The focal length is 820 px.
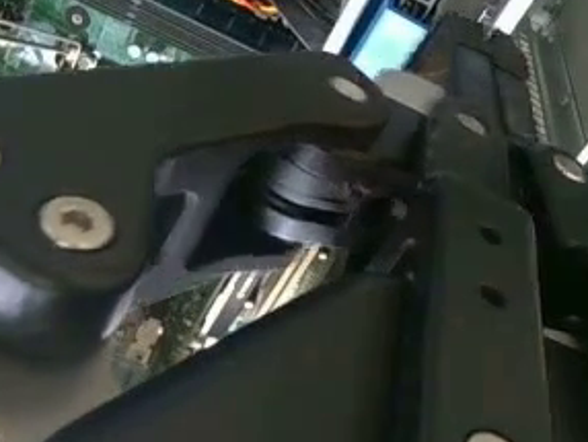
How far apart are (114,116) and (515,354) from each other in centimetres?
4.9

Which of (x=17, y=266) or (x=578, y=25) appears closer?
(x=17, y=266)

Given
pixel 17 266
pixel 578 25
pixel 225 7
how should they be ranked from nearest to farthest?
pixel 17 266 < pixel 578 25 < pixel 225 7

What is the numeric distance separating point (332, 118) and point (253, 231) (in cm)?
1.8

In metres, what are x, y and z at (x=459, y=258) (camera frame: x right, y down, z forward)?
(0.018, 0.004, 0.088)

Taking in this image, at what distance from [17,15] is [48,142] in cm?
34.1

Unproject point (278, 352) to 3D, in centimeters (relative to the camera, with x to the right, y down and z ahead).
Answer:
(-0.1, 1.2, 7.9)

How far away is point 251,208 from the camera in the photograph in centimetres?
11.1

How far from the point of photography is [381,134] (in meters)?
0.12

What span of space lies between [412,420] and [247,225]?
0.05 m

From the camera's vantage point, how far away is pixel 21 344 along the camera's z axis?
7.5cm

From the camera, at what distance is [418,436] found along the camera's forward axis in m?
0.07

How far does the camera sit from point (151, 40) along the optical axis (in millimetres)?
397

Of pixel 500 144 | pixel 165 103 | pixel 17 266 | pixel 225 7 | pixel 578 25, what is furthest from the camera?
pixel 225 7

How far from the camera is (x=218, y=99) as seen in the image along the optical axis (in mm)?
101

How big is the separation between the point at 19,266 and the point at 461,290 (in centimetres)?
4.1

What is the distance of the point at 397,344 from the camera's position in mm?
84

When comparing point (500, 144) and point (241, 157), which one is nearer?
point (241, 157)

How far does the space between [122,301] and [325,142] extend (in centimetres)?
4.1

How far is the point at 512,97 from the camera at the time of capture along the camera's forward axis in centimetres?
14.5

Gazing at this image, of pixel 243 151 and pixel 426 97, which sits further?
pixel 426 97

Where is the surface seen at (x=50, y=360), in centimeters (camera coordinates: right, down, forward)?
(-2.1, 1.2, 7.7)

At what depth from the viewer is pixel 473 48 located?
0.15 m
